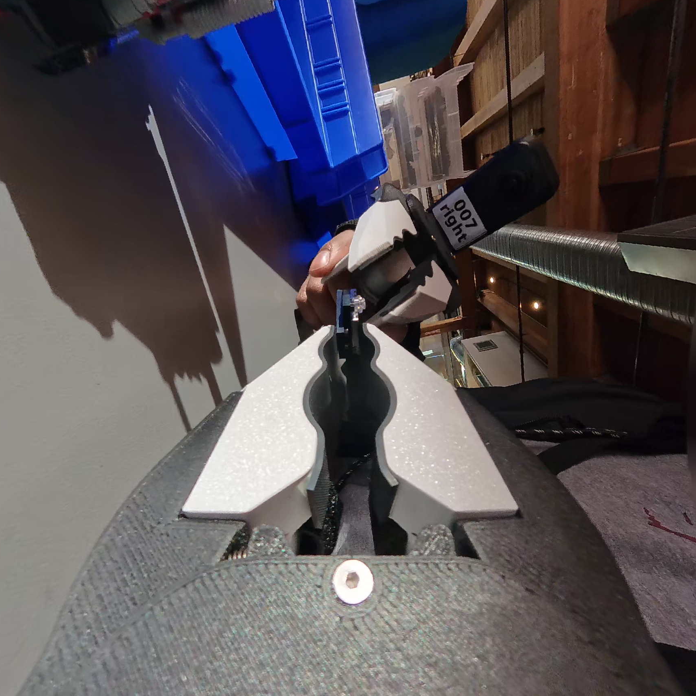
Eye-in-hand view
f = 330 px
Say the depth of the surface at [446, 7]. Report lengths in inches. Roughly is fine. 18 in
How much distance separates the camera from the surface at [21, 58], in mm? 87 mm
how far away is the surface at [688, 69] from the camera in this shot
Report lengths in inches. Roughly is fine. 98 in
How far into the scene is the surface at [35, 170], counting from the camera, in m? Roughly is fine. 0.08 m
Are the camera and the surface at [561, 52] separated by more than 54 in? Yep
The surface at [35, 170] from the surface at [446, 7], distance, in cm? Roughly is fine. 59 cm
